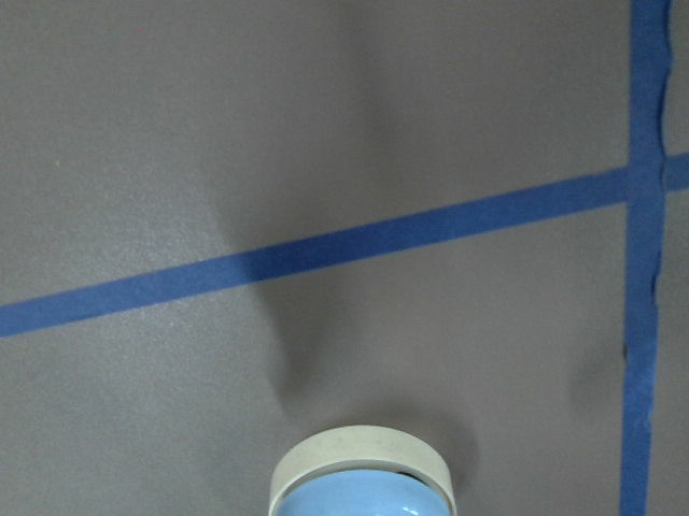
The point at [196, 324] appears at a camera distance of 16 cm.
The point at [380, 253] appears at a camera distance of 15 cm.
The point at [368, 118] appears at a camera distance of 13 cm.
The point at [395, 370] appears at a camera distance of 17 cm.
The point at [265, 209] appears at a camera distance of 14 cm.
